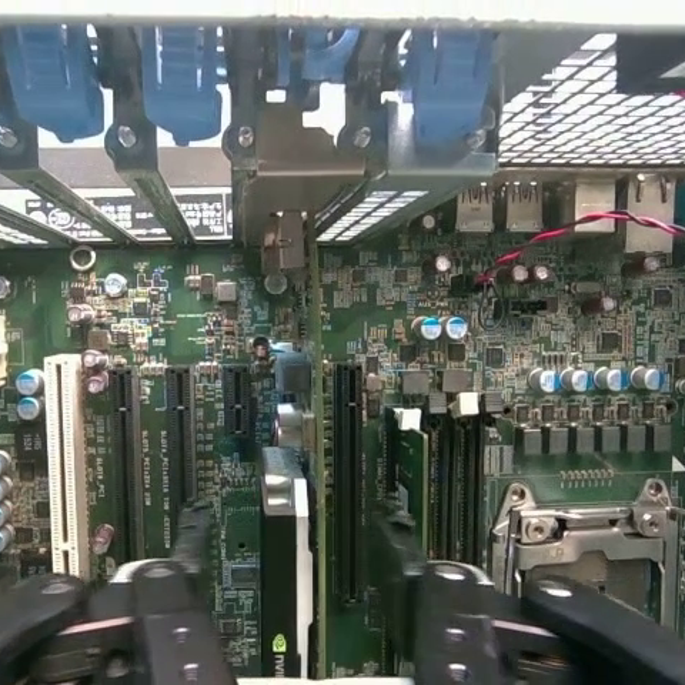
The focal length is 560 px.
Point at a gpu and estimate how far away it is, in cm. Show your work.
Position in the image: (288, 550)
Edges: (261, 561), (311, 561)
Span in the image = 311 − 261 = 50 px
True span ≈ 1.3 cm
Depth = focal length × true span / span in the image = 560 × 1.3 / 50 = 14.6 cm
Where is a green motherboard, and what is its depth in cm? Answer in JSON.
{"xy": [167, 327], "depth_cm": 20.7}
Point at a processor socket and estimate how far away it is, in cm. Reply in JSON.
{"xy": [580, 527], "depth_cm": 21.6}
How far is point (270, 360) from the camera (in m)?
0.209
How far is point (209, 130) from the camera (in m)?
0.092
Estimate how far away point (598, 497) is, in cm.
21.9
